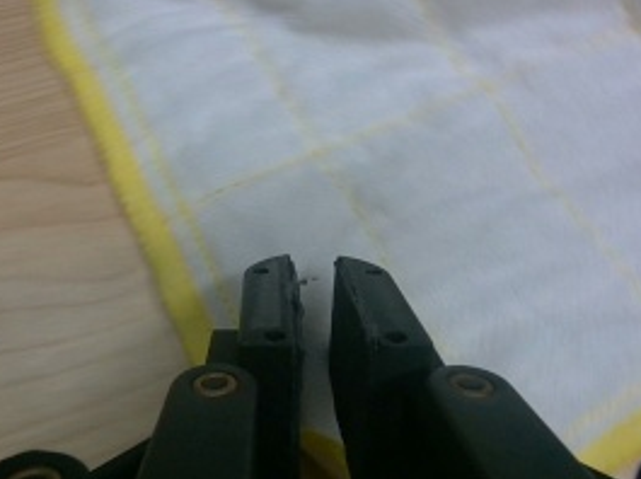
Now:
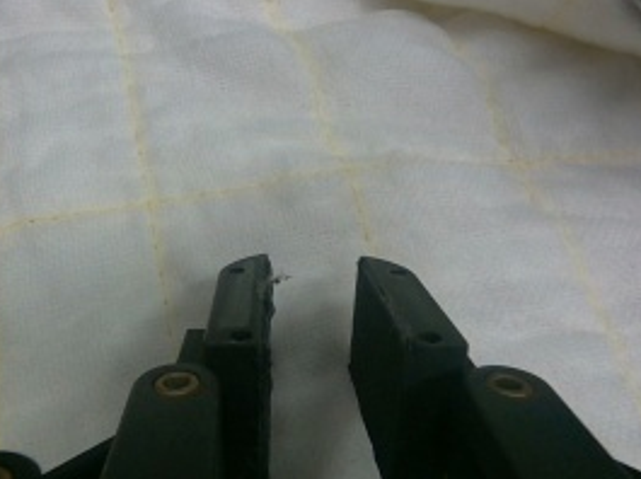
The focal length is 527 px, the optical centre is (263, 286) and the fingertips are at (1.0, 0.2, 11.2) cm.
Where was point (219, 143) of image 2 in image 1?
[361, 86]
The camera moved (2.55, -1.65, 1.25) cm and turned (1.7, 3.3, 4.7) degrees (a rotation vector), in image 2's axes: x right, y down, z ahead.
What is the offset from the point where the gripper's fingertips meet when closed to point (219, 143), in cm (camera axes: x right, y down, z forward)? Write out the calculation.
Match in image 1: (361, 86)
Lens distortion: small
Without the rotation = (361, 86) rotated by (-1.7, -3.3, -4.7) degrees = (313, 99)
Parallax in x = 313 − 219 = 94 px
Pixels from centre = 313 − 263 = 50 px
Depth = (focal length × move right − pixels from centre × move ahead) ÷ parallax = (527 × 2.55 − 50 × 1.25) ÷ 94 = (1343.85 − 62.5) ÷ 94 = 1281.35 ÷ 94 = 13.6 cm
Right of the camera = (x − centre x) × depth ÷ focal length = (219 − 263) × 13.6 ÷ 527 = -1.1 cm
Down from the camera = (y − centre y) × depth ÷ focal length = (143 − 286) × 13.6 ÷ 527 = -3.7 cm
Offset = (right, down, depth) − fingertips = (-1.1, -3.7, 13.6) − (1.0, 0.2, 11.2) = (-2.1, -3.9, 2.4) cm
If I closed now, would that point be between the fingertips? no
